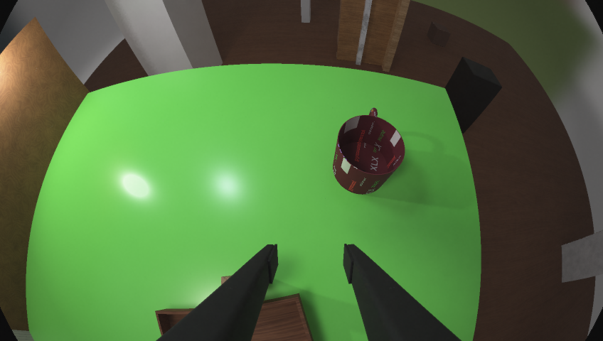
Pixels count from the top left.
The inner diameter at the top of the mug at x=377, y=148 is 0.092 m.
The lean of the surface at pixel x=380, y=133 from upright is 1 degree.
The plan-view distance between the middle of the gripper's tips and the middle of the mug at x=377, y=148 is 0.163 m.
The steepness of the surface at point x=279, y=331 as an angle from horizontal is 0 degrees.
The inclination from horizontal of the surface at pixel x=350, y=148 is 0 degrees.
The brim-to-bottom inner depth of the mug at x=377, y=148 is 0.068 m.
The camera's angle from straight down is 25 degrees.
